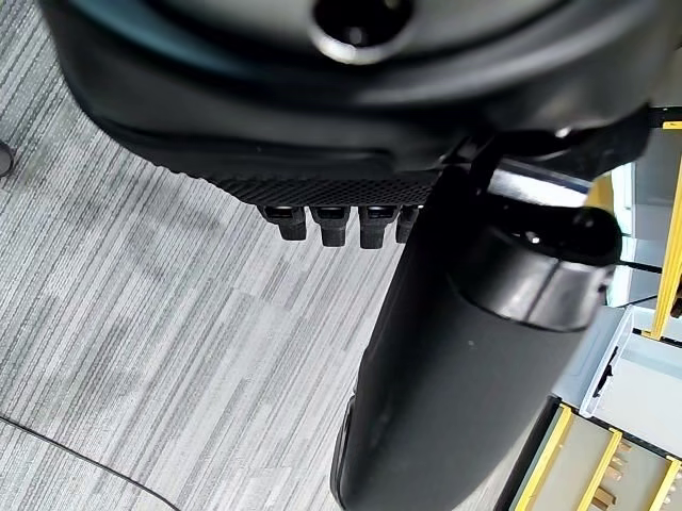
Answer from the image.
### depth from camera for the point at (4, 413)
roughly 563 millimetres

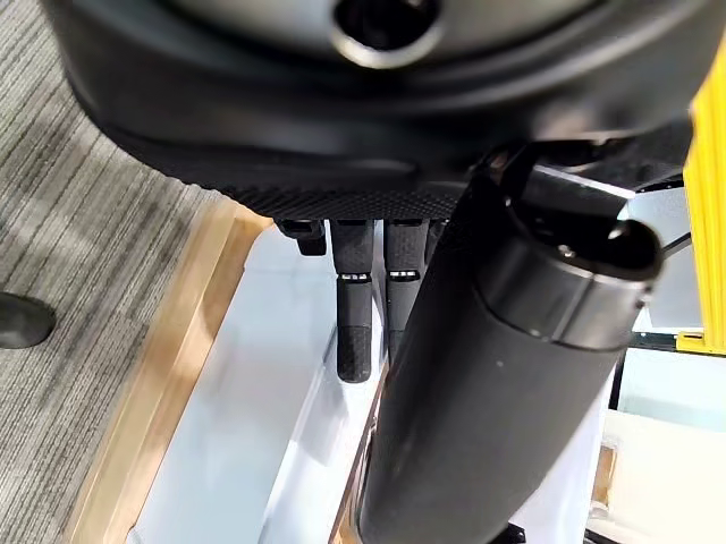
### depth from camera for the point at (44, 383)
roughly 451 millimetres

